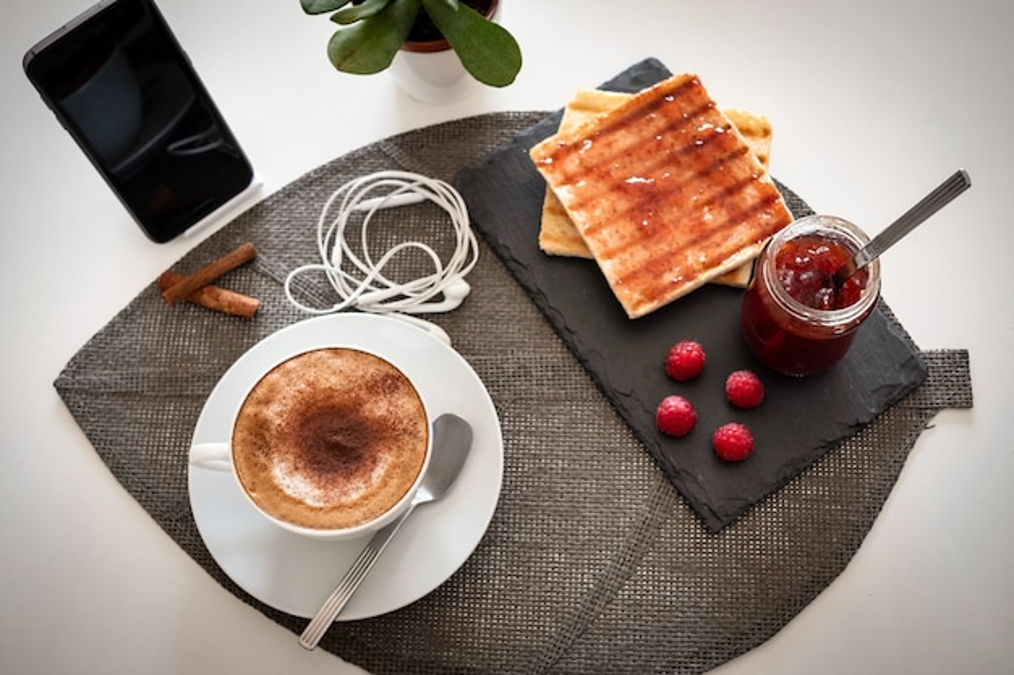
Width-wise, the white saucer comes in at 5.9 in.
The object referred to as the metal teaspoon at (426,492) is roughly 5.1 in long.
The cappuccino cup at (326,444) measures 3.3 in across.
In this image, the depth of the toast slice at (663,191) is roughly 28.6 in.
